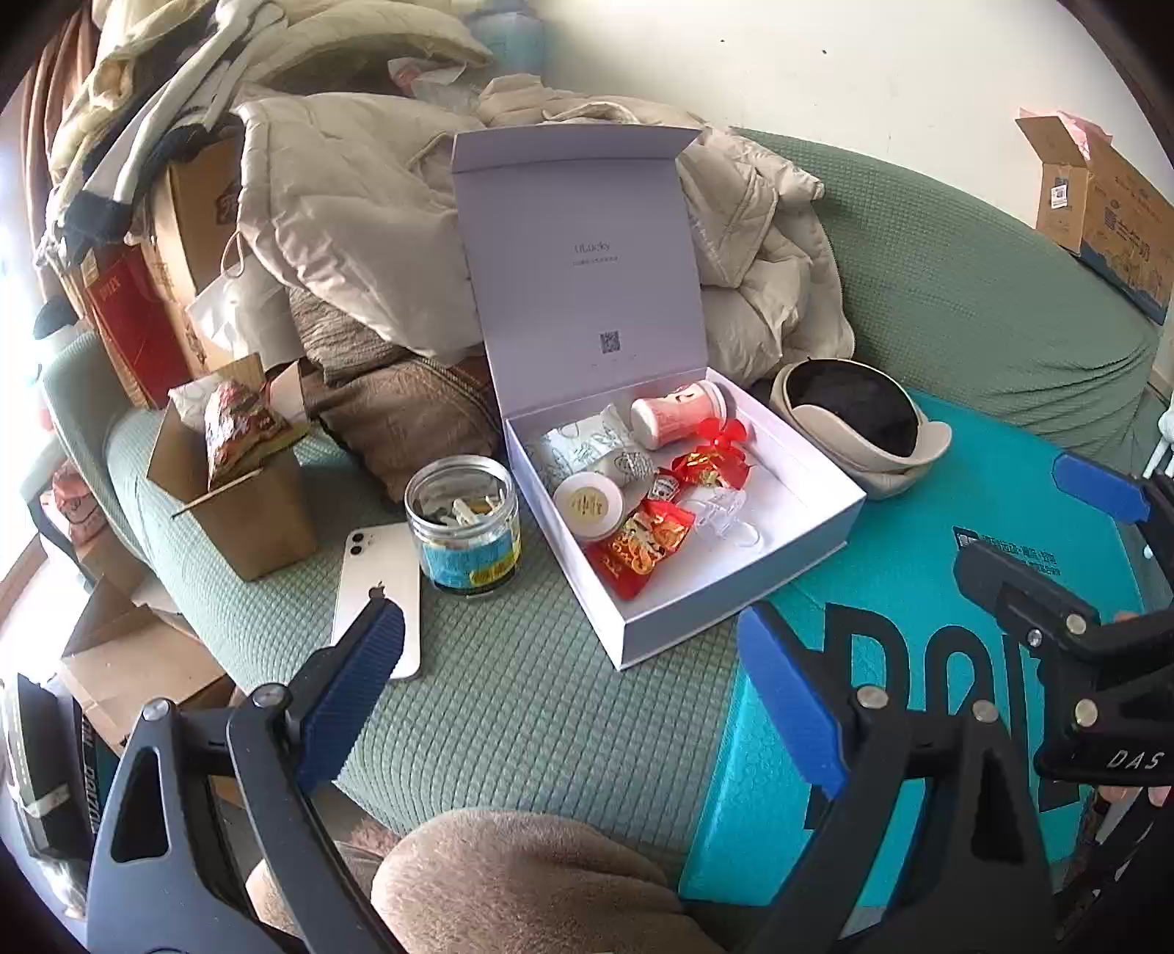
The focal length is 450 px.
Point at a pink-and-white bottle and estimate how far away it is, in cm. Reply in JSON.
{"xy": [679, 413], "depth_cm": 40.9}
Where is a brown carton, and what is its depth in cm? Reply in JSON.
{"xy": [235, 500], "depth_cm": 26.9}
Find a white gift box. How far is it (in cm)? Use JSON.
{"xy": [734, 588], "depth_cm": 27.3}
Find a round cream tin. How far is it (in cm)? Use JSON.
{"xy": [588, 503], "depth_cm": 33.9}
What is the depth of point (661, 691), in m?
0.260
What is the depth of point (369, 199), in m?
0.269
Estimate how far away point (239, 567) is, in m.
0.304
